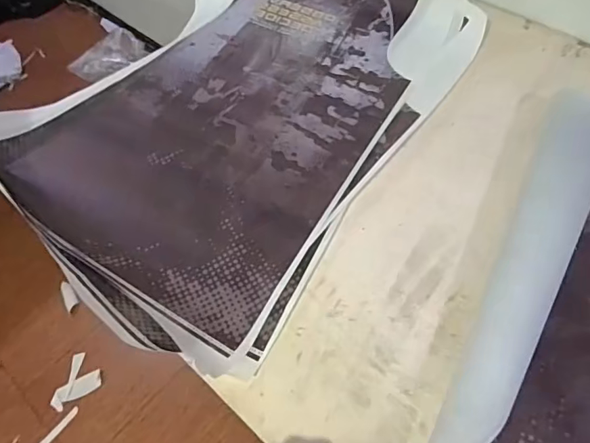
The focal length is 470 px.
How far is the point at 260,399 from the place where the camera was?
53.0 centimetres

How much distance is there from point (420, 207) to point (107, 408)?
1.060m

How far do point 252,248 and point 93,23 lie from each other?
1870 millimetres

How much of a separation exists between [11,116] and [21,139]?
46 millimetres

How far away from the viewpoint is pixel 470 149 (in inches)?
26.85

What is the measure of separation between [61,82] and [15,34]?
419mm

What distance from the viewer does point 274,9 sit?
0.873 metres

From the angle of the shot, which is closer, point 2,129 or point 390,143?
point 390,143

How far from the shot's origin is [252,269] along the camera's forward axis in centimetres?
61.2

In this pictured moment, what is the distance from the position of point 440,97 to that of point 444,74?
2.23 inches

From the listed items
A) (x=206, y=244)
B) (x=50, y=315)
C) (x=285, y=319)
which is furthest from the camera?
(x=50, y=315)

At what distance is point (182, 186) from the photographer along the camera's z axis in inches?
27.25

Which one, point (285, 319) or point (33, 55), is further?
point (33, 55)

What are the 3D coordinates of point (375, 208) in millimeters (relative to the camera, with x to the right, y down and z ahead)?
(109, -17, 641)

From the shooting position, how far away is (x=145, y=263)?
62.2cm

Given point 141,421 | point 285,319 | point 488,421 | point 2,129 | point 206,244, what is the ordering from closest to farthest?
point 488,421 < point 285,319 < point 206,244 < point 2,129 < point 141,421

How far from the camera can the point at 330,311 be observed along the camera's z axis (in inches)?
22.57

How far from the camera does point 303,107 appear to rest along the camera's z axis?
748 millimetres

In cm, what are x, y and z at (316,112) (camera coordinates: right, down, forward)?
(3.4, -17.1, 74.0)

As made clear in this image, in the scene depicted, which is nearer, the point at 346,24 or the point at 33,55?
the point at 346,24

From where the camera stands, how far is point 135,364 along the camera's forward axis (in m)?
1.326

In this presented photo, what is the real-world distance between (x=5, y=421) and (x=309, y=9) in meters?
1.274

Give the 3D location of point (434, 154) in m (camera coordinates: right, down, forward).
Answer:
(0.201, -0.097, 0.678)
